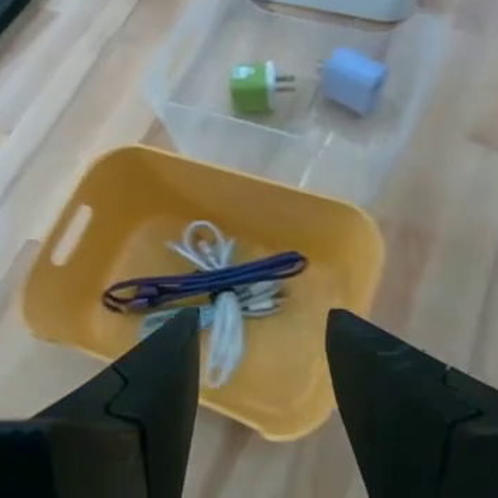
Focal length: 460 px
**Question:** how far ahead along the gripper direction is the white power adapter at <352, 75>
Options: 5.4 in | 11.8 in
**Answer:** 11.8 in

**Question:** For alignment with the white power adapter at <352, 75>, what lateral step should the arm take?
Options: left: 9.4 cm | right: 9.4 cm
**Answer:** right: 9.4 cm

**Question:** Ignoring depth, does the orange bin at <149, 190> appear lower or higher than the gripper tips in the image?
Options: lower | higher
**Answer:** higher

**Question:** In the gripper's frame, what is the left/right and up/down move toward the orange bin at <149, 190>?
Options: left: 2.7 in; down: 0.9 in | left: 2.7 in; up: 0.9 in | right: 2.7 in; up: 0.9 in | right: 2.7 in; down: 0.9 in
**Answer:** left: 2.7 in; down: 0.9 in

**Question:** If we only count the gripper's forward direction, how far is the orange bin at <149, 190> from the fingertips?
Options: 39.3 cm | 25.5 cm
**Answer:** 25.5 cm

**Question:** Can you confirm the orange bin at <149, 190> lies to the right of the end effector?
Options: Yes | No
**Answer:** No

